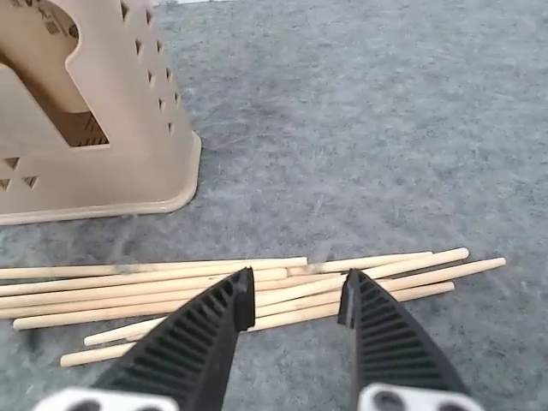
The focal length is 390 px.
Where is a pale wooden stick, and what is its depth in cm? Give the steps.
Pixel: (368, 261)
Opposite edges: (289, 271), (427, 255)
Apparent size = √((427 - 289)² + (271 - 255)²) = 139 px
Actual size ≈ 6.8 cm
Depth = focal length · actual size / apparent size = 390 · 6.8 / 139 = 19.1 cm
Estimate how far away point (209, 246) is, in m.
0.212
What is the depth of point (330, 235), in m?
0.205
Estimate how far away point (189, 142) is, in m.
0.244
